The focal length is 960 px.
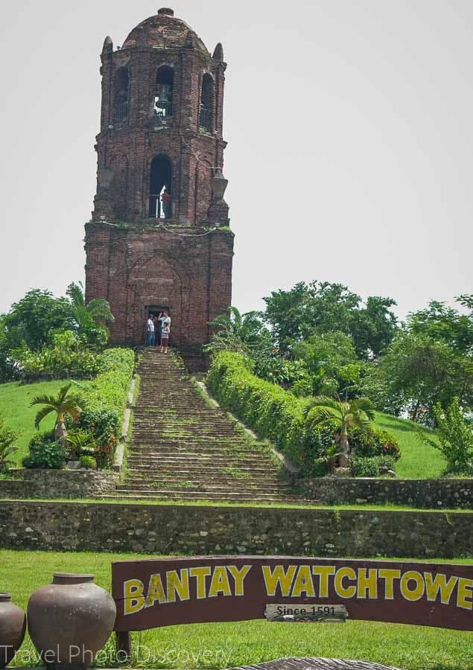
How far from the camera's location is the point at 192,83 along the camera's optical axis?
39.8 meters

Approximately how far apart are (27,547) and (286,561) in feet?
24.9

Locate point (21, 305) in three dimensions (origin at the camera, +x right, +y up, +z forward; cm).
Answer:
(-867, 119, 3869)

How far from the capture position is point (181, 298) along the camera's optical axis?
3869cm

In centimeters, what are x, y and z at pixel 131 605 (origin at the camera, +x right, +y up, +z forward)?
(-101, -259, 920)

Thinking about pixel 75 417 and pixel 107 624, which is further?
pixel 75 417

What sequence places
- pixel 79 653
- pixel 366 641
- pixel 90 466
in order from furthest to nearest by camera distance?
pixel 90 466 → pixel 366 641 → pixel 79 653

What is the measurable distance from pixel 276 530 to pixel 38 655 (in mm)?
7180

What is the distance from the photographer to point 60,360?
32.6 meters

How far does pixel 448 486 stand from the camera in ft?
61.7

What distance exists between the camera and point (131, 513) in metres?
15.7

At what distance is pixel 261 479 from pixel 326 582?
11.5 meters

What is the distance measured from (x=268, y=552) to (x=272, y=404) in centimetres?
864

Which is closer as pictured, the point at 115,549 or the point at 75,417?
the point at 115,549

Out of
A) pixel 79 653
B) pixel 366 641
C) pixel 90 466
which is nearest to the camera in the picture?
pixel 79 653

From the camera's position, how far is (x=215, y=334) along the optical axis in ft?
122

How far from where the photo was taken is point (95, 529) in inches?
619

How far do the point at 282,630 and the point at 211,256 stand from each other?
2906 centimetres

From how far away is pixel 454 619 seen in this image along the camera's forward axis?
9.23m

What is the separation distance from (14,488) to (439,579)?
1150 cm

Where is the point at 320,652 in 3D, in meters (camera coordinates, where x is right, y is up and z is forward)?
(0.84, -3.16, 9.54)

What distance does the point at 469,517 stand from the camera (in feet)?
52.2

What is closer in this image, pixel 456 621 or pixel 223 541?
pixel 456 621
